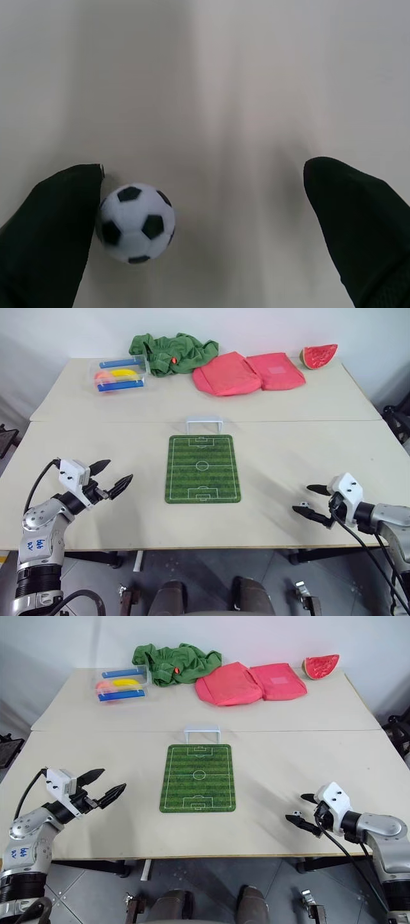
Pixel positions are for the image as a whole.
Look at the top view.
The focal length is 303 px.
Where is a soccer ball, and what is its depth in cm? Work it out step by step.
Pixel: (137, 223)
Opposite edges: (126, 262), (145, 184)
Apparent size = sqrt((145 - 126)**2 + (262 - 184)**2) = 80 px
Real size ~ 2.3 cm
Distance = focal length * real size / apparent size = 303 * 2.3 / 80 = 8.7 cm
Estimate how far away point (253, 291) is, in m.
0.101
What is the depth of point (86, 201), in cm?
7.8
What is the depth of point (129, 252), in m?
0.083
